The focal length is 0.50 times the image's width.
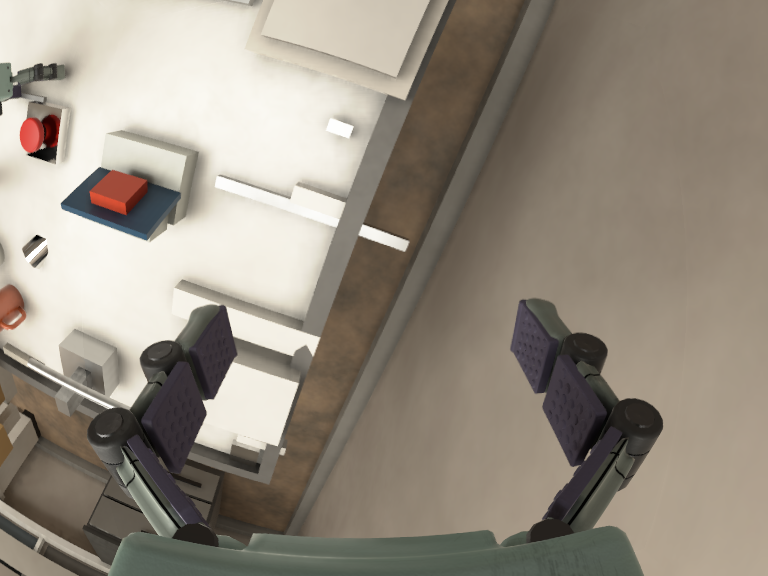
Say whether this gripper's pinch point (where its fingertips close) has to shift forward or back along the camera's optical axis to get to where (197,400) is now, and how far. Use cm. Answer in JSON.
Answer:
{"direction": "back", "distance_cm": 3.3}

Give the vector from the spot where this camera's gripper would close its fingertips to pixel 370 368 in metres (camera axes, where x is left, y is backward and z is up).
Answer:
(0.054, -1.503, -0.334)

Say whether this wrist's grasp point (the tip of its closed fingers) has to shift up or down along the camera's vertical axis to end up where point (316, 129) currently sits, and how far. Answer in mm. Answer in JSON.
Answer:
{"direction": "up", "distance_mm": 219}

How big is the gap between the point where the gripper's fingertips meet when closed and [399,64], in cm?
34.5

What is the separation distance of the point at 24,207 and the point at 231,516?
2746 millimetres

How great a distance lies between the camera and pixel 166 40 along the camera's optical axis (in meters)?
0.39

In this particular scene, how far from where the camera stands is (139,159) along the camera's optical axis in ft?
1.40

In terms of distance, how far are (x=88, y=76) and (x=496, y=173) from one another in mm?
1070

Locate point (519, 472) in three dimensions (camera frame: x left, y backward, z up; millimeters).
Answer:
(-230, -577, -314)

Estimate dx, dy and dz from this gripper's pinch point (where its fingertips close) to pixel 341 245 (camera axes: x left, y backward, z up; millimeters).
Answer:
(52, -368, 71)

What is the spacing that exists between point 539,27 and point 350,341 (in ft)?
4.78

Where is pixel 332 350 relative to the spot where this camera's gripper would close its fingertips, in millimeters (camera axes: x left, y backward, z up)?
(225, -1552, -264)

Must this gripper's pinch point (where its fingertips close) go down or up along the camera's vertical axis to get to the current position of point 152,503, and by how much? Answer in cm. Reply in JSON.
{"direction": "down", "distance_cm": 3.2}

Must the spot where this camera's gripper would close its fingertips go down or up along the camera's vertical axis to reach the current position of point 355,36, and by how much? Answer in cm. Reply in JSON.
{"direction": "up", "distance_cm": 28.5}

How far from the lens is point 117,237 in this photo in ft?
1.70

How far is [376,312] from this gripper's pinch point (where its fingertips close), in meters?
1.47

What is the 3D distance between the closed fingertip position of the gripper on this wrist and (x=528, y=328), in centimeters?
5.5

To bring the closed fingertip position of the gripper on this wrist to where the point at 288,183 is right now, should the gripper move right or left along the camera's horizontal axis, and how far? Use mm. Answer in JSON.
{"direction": "left", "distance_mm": 124}

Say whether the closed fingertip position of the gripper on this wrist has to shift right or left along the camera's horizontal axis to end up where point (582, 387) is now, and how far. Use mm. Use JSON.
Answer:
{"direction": "right", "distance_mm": 57}

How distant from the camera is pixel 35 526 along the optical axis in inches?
57.77
